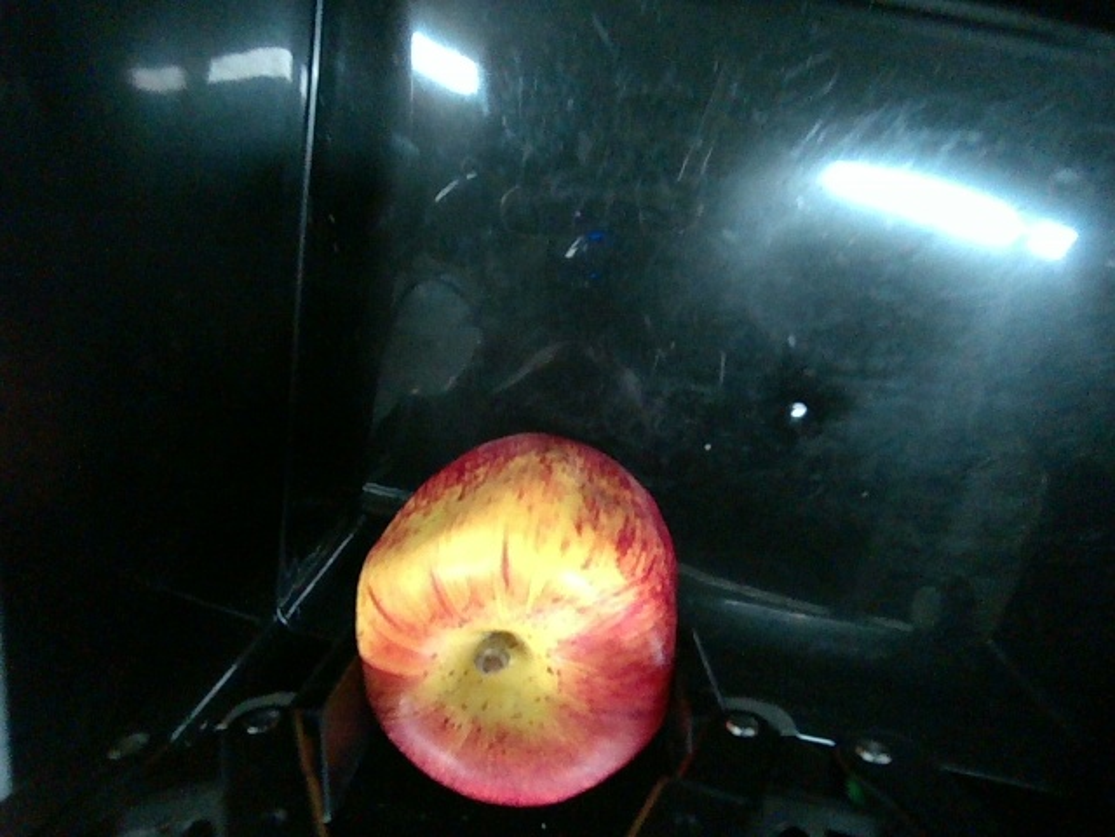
**Quick one: is the apple under 100 millimeters wide?**
Yes.

**Find the distance between the box and the camera. Measure in mm.**
Approx. 202 millimeters.

